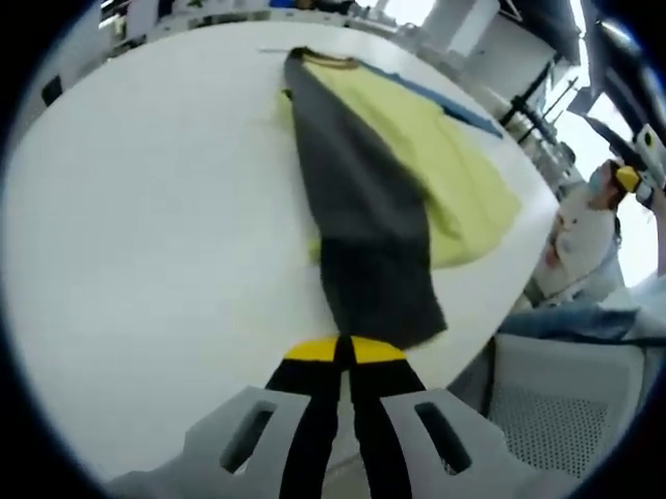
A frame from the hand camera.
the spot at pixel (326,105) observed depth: 0.21 m
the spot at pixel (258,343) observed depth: 0.11 m
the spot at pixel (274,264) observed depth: 0.13 m
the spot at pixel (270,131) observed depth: 0.18 m
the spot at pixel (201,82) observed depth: 0.20 m
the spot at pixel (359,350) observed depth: 0.09 m
